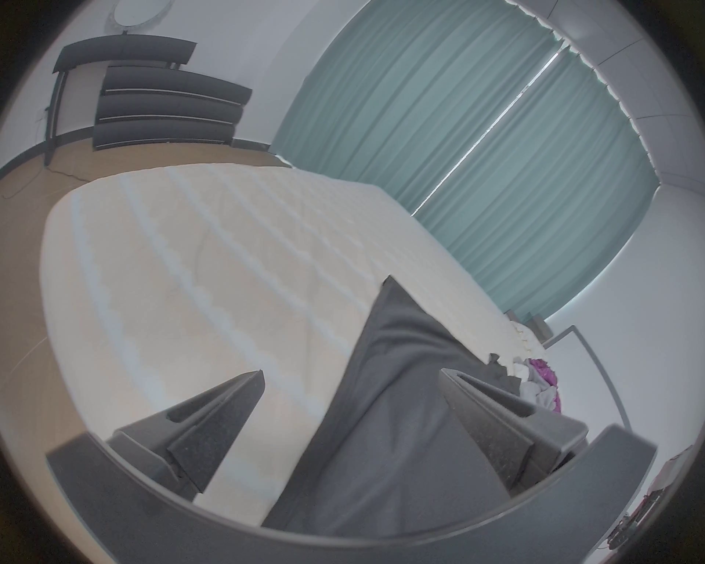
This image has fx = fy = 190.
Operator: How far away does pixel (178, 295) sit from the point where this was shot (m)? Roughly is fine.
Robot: 0.13 metres
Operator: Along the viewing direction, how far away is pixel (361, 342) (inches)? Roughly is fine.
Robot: 9 inches
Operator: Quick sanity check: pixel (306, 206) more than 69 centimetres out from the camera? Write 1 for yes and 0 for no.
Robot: 0
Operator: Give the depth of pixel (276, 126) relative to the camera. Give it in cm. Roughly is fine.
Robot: 158 centimetres
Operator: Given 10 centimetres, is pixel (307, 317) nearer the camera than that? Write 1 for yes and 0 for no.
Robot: 0
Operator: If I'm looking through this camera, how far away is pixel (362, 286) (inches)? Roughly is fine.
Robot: 13 inches
